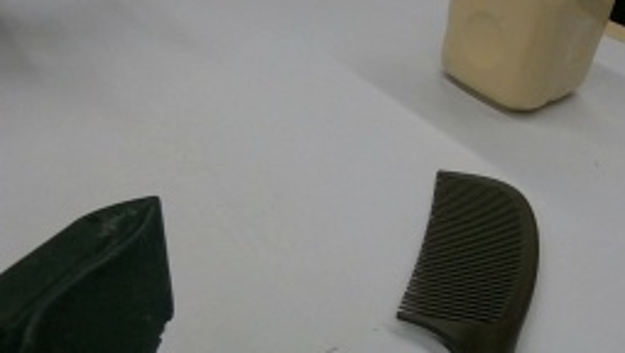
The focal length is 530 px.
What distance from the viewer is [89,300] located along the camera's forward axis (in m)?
0.07

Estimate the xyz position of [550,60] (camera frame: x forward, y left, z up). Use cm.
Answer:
(29.9, -14.0, 6.9)

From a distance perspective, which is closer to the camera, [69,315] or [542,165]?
[69,315]

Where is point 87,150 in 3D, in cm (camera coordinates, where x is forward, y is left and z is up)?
(29.0, 11.4, 1.3)

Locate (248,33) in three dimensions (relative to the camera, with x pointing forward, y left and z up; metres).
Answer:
(0.411, 0.046, 0.108)

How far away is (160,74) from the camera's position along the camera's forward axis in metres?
0.36

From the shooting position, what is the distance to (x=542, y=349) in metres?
0.20

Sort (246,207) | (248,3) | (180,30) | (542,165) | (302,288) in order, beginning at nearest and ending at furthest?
(302,288) < (246,207) < (542,165) < (180,30) < (248,3)

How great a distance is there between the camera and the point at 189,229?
0.25m

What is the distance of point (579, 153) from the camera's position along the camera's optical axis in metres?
0.30

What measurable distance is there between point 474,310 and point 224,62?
9.74 inches

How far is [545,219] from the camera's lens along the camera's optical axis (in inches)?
9.94

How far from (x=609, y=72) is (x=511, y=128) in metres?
0.13

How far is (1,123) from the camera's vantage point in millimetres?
308

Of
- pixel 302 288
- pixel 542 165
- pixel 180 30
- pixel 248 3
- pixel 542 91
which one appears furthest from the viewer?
pixel 248 3

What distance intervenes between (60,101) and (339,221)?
0.18m

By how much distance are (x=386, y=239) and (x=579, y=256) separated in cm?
9.1

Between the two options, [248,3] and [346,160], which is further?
[248,3]

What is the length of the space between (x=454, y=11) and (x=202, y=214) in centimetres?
20.1

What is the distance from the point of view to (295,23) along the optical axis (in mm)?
428

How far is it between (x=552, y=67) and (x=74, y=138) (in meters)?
0.27

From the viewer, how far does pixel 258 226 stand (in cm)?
24.7

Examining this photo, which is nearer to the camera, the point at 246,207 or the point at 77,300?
the point at 77,300
